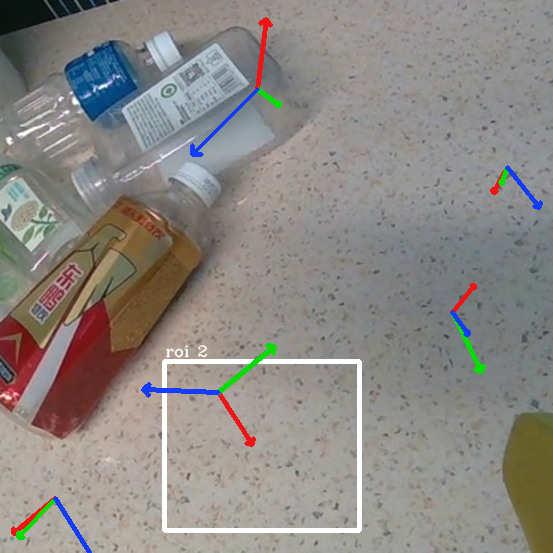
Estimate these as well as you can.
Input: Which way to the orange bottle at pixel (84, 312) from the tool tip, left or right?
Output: Left, I think.
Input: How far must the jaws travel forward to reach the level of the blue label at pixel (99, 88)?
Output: The blue label at pixel (99, 88): 38.9 centimetres.
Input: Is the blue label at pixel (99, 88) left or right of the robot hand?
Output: Hmm, left.
